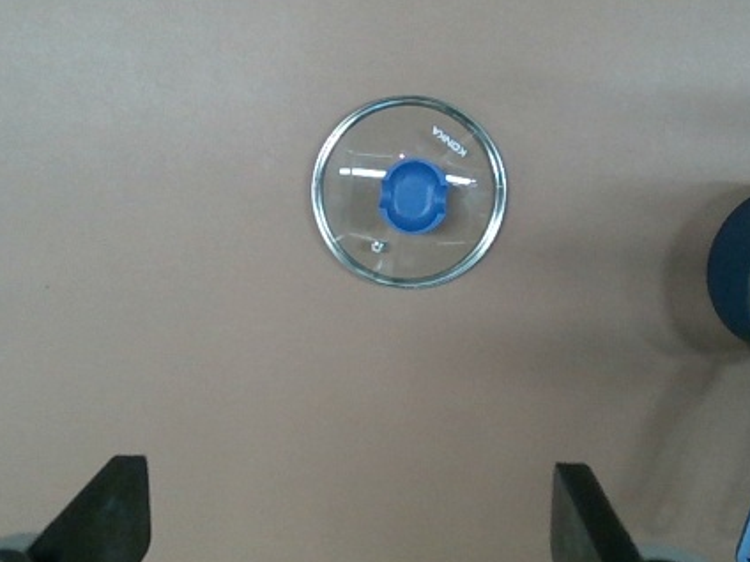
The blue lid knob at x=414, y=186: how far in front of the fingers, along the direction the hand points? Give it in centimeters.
For the fingertips to be even with the blue lid knob at x=414, y=186, the arm must advance 40.9 centimetres.
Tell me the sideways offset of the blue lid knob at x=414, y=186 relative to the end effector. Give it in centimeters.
With respect to the gripper tips, the lateral displacement of the blue lid knob at x=414, y=186 is 2.6 centimetres right.
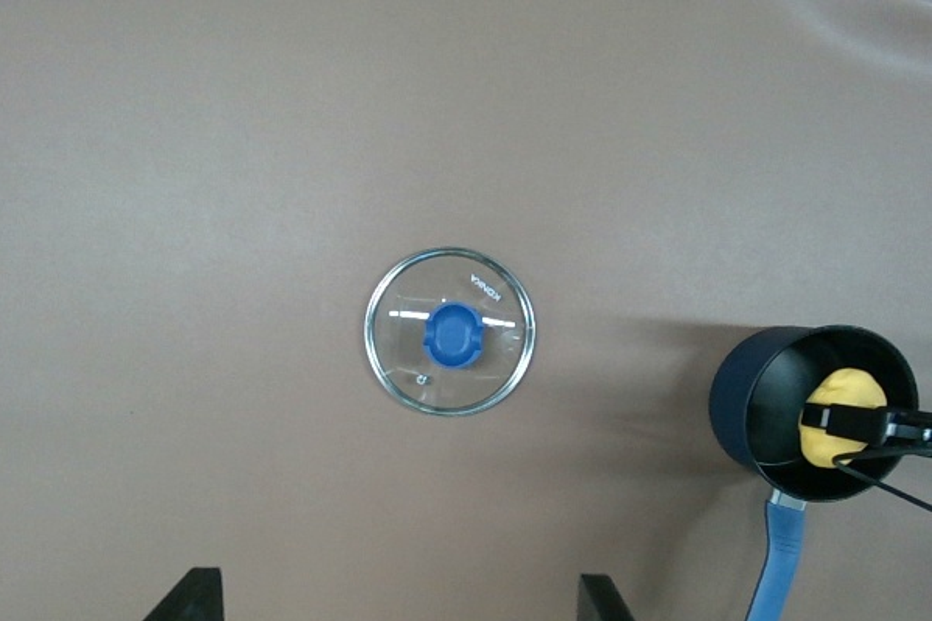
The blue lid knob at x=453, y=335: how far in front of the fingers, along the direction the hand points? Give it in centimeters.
For the fingertips to be even with the blue lid knob at x=453, y=335, the arm must advance 41.1 centimetres.
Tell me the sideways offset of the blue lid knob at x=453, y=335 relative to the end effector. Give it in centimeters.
With respect to the gripper tips, the lateral displacement of the blue lid knob at x=453, y=335 is 2.3 centimetres right.
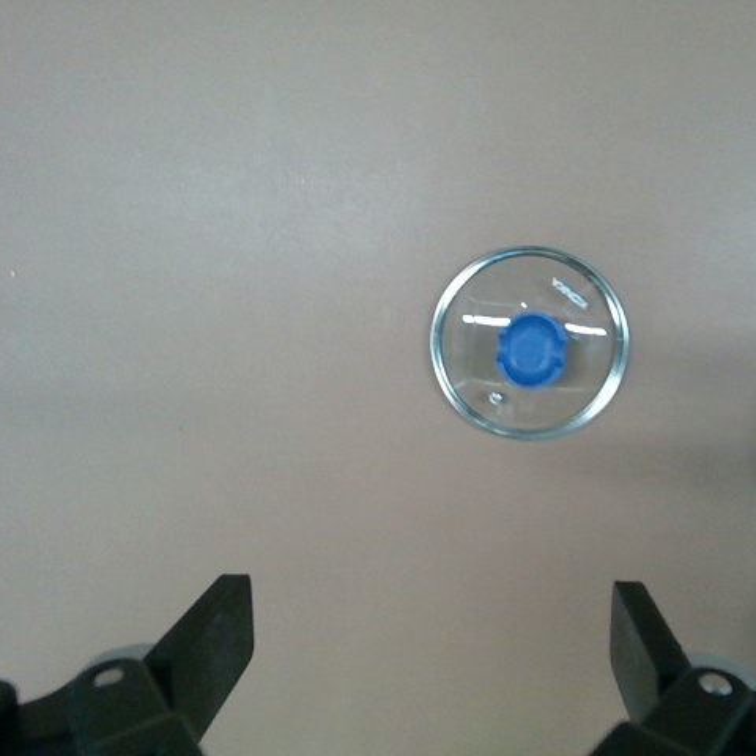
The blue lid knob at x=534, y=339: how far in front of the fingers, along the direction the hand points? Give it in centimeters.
For the fingertips to be even with the blue lid knob at x=534, y=339, the arm must advance 33.7 centimetres.
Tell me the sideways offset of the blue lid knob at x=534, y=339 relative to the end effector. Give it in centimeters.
With respect to the gripper tips, the lateral displacement of the blue lid knob at x=534, y=339 is 6.1 centimetres right.
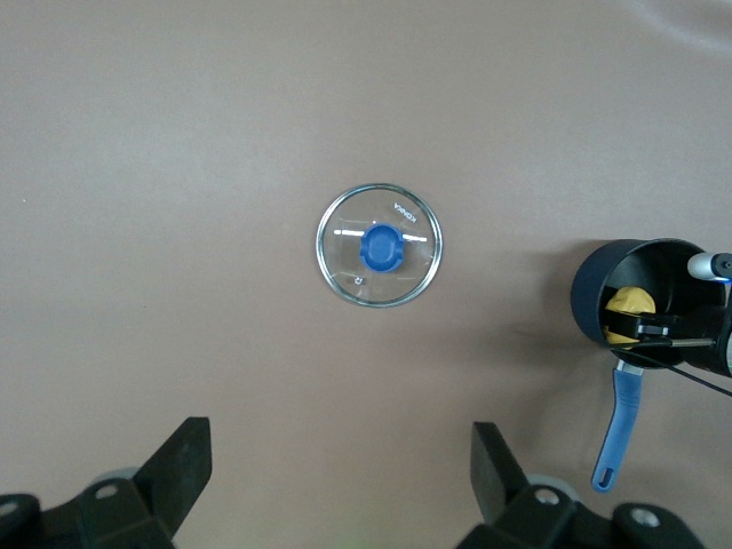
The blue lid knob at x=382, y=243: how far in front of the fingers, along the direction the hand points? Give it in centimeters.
For the fingertips to be even with the blue lid knob at x=382, y=243, the arm must advance 40.9 centimetres.
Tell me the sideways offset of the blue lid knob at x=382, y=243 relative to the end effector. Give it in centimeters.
With respect to the gripper tips, the lateral displacement of the blue lid knob at x=382, y=243 is 2.6 centimetres right.
